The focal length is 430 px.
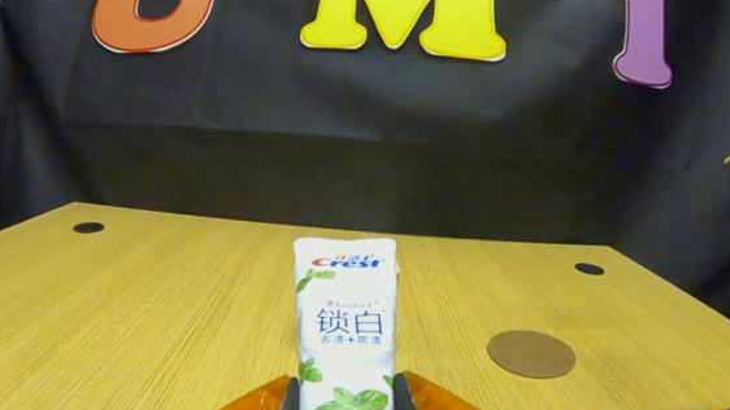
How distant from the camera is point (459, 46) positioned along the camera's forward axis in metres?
0.597

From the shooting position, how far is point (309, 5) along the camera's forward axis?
60.4 cm

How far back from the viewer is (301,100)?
24.74 inches

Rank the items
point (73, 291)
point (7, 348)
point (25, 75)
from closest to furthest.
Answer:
point (7, 348) < point (73, 291) < point (25, 75)

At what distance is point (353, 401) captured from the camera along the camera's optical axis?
116 mm

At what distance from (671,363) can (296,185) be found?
0.592m

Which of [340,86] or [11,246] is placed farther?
[340,86]

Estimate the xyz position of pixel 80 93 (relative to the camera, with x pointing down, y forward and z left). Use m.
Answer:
(-0.225, 0.595, 0.498)

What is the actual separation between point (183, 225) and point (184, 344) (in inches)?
13.08

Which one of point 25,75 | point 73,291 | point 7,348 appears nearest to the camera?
point 7,348

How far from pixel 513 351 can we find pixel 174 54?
2.244ft

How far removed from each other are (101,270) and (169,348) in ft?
0.613

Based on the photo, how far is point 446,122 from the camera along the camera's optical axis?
0.624 meters

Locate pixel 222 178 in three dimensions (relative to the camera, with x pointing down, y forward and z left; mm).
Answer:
(-50, 657, 231)

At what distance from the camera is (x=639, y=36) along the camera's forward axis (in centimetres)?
55.8

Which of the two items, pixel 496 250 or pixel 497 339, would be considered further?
pixel 496 250

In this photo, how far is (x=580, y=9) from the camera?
0.564 metres

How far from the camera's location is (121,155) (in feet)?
2.078

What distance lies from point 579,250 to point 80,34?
99.5 cm

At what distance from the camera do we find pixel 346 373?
0.122 m

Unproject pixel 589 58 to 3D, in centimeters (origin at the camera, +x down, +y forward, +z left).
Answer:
(-27.3, 58.2, -37.1)

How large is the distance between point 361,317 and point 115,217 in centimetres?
61.8

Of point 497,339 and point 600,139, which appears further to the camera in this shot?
point 600,139
